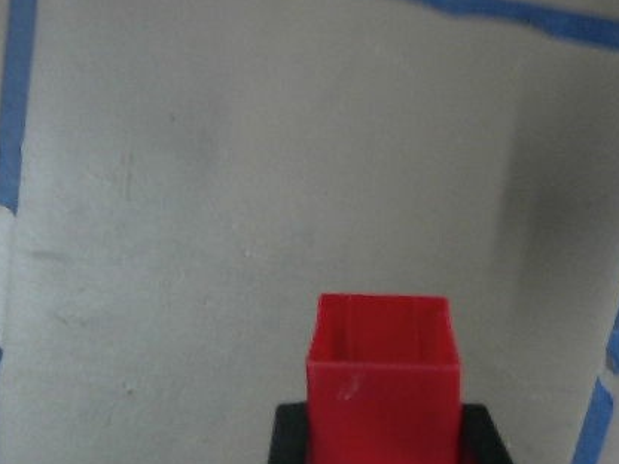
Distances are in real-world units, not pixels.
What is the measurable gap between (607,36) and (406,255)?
0.337 ft

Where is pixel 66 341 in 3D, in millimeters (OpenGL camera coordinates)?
(-94, -42, -273)

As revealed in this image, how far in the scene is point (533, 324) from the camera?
0.840ft

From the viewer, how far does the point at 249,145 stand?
0.25m

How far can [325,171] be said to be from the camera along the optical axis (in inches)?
9.71

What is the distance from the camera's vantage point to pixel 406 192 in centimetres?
24.6

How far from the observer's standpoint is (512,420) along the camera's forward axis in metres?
0.27

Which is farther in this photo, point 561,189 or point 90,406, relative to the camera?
point 90,406

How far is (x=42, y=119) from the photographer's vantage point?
25.0 cm

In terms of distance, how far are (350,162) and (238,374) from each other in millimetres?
94

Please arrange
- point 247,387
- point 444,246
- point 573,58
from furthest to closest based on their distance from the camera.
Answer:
point 247,387
point 444,246
point 573,58

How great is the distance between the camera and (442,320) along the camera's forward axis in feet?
0.53

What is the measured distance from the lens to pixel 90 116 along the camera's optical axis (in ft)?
0.81

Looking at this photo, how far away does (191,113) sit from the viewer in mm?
245

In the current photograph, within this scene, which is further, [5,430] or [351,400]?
[5,430]

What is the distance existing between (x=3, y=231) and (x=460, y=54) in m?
0.18

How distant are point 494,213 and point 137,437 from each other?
0.543ft

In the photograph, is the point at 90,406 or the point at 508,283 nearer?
the point at 508,283

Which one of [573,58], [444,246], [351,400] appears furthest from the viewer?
[444,246]

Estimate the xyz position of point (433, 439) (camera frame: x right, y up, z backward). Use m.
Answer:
(0.026, -0.044, -0.146)

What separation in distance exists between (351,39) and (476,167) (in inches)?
2.48

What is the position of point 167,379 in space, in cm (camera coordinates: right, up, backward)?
(-5.5, -5.8, -27.4)
